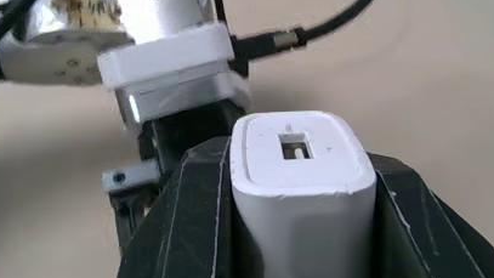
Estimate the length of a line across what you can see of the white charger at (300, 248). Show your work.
Actual span: about 1.9 cm
Edge pixels: (238, 248), (369, 248)
Apparent span = 369 - 238 = 131 px
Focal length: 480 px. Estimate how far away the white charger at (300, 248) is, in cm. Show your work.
Depth = focal length * actual span / apparent span = 480 * 1.9 / 131 = 7.0 cm
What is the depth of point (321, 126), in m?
0.086
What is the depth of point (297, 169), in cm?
7.2
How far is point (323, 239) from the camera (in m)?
0.068
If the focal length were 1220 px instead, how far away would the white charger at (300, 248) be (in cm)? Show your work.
Depth = focal length * actual span / apparent span = 1220 * 1.9 / 131 = 17.7 cm
